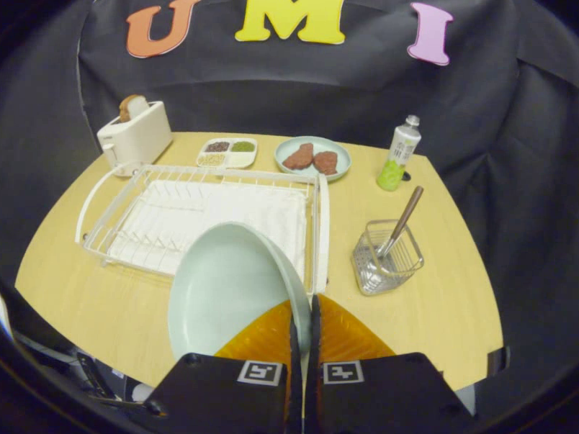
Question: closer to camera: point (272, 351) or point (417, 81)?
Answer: point (272, 351)

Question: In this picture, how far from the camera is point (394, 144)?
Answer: 17.6 inches

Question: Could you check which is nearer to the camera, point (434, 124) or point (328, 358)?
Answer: point (328, 358)

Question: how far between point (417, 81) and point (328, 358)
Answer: 33.7 inches

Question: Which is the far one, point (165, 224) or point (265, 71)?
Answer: point (265, 71)

